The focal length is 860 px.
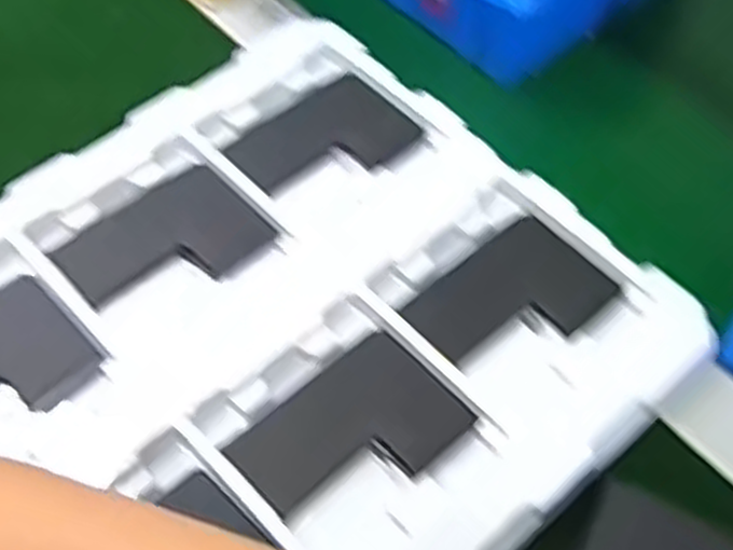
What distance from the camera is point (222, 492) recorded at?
0.345 m

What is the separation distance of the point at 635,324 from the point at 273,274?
168mm

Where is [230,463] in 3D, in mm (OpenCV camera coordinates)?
(-57, 79, 350)

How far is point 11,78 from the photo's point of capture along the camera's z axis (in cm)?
48.7

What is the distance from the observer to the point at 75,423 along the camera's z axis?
355 mm

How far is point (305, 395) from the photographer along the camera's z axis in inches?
14.51

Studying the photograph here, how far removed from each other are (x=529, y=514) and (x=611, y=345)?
0.298 feet

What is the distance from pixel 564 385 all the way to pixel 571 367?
10 mm

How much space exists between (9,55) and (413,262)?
27.2cm

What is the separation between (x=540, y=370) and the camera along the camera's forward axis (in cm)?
37.7

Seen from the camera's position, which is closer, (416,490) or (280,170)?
(416,490)

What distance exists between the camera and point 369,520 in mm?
338

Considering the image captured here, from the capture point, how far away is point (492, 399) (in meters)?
0.369

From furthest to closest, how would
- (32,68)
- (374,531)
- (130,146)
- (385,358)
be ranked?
(32,68), (130,146), (385,358), (374,531)

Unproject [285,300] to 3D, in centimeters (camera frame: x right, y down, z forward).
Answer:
(-3.8, 1.3, 39.4)

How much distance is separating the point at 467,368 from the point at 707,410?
10.8cm

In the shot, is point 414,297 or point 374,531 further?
point 414,297

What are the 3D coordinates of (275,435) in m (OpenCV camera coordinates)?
(-0.039, 0.068, 0.358)

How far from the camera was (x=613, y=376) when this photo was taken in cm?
37.2

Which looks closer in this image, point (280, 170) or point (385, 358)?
point (385, 358)

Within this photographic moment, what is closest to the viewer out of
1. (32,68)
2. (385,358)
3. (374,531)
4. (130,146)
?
(374,531)

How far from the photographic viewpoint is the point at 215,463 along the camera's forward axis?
1.146 ft

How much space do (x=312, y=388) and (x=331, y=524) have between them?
0.200 feet
